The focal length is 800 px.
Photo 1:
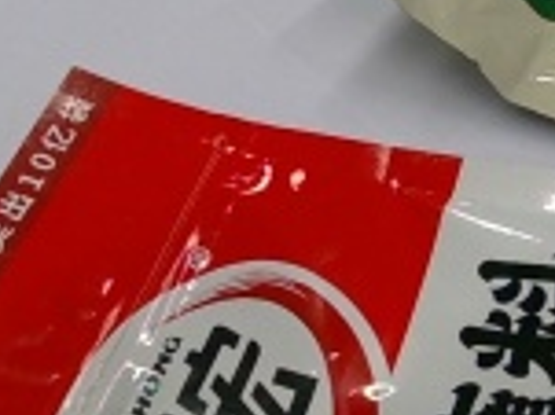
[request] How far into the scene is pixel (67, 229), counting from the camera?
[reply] 0.181 m.
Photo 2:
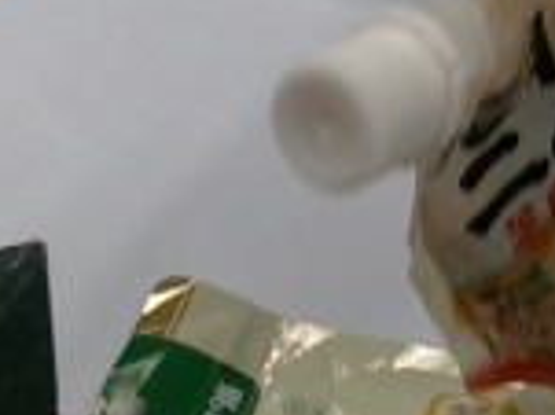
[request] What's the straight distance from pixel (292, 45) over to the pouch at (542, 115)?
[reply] 0.245 m.
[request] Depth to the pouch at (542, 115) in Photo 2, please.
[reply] 0.157 m.
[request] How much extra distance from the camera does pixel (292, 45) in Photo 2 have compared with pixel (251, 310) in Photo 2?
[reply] 0.103 m.
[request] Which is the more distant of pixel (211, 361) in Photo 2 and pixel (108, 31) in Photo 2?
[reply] Pixel (108, 31) in Photo 2.
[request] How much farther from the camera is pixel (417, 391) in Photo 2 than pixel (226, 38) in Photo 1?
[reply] 0.037 m.
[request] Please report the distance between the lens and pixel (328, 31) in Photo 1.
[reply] 0.216 m.
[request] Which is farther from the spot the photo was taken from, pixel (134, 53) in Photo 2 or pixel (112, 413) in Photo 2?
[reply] Pixel (134, 53) in Photo 2.
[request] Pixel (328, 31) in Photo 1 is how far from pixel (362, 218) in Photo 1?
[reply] 0.066 m.
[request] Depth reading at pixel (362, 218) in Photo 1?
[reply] 0.172 m.
